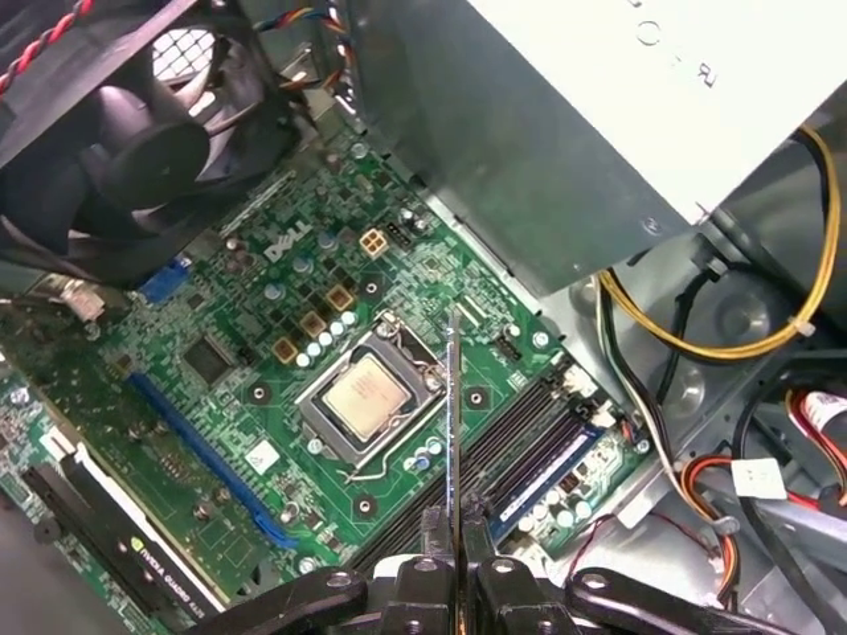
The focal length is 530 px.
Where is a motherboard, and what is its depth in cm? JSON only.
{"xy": [219, 437], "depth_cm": 25.4}
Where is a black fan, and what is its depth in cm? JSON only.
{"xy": [139, 166], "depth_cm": 15.5}
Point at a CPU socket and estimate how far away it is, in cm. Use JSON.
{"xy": [380, 390], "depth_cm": 25.2}
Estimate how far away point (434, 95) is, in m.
0.18
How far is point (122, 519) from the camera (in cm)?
18.2
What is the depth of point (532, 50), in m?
0.12
